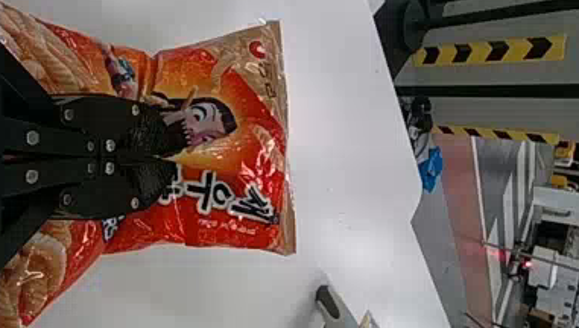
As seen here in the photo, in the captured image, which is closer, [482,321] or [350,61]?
[350,61]

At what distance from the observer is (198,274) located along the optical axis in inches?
11.99

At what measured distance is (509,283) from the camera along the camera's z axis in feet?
22.581

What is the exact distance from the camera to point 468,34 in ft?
6.830

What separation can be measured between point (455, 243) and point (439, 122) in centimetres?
186.8

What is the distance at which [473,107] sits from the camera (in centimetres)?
224.7

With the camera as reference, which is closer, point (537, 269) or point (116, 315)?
point (116, 315)

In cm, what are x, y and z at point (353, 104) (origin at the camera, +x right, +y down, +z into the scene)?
(8.6, -8.2, 44.8)

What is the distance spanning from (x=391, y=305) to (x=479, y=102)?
6.363ft

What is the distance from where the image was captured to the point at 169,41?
9.81 inches

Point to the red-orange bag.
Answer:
[237,219]

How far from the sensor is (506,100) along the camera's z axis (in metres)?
2.085

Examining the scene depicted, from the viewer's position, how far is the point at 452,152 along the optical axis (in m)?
3.155

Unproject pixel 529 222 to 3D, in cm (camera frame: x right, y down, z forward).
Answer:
(562.0, 136.9, 788.6)

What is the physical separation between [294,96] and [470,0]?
2.771 meters

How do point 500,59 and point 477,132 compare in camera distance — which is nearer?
point 500,59

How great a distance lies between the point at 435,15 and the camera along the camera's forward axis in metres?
2.357

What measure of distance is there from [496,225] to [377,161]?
5.710 meters
